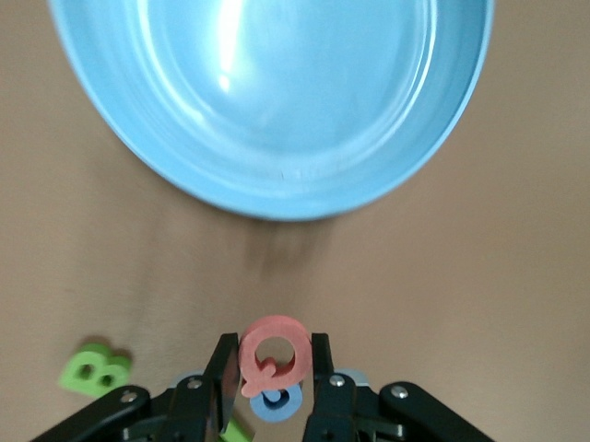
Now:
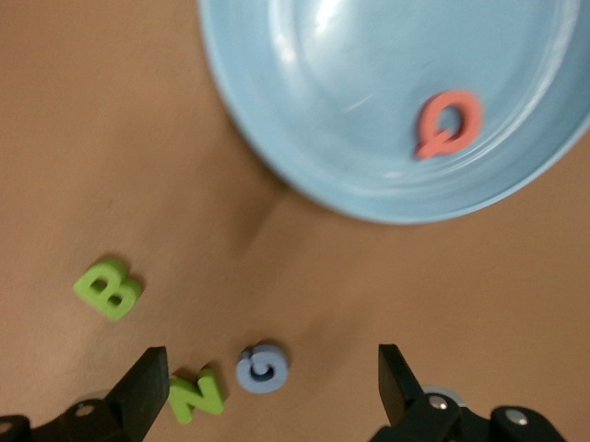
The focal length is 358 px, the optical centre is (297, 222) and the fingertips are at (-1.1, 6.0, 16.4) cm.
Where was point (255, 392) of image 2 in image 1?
[279, 420]
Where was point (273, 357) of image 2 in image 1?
[281, 381]
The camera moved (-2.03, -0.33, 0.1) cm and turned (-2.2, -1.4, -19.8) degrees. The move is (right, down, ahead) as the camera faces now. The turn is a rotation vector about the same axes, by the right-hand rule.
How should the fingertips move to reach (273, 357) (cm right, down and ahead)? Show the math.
Same point in image 1: (281, 381)
Lens distortion: small
Without the rotation = (281, 381) rotated by (2.2, 1.4, 19.8) degrees = (240, 352)
Disparity in x = 240 - 273 = -33 px
Pixels from centre = 240 - 297 = -57 px
Depth = (focal length · move right - pixels from centre · move ahead) / disparity = (358 · (-2.03) - (-57) · 0.1) / (-33) = (-726.74 - (-5.7)) / (-33) = -721.04 / (-33) = 21.8 cm
Right of the camera = (x - centre x) · depth / focal length = (273 - 297) · 21.8 / 358 = -1.5 cm
Down from the camera = (y - centre y) · depth / focal length = (357 - 222) · 21.8 / 358 = 8.2 cm
Offset = (right, down, depth) - fingertips = (-1.5, 8.2, 21.8) - (-1.1, 6.0, 16.4) = (-0.4, 2.2, 5.4) cm
If I closed now, would that point be between the fingertips? no
